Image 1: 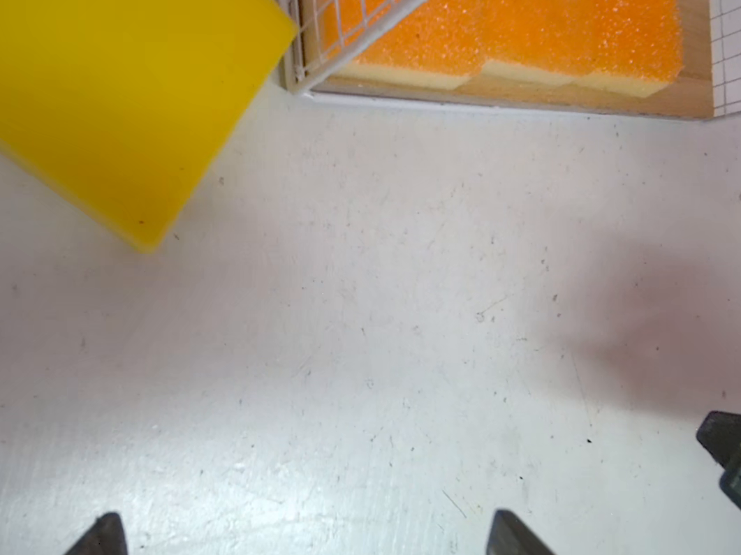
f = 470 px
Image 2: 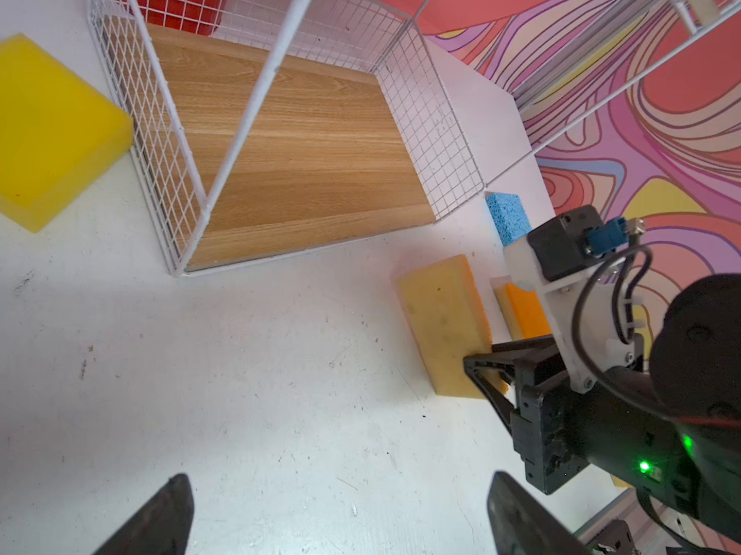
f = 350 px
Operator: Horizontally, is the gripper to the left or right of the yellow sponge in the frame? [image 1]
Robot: Right.
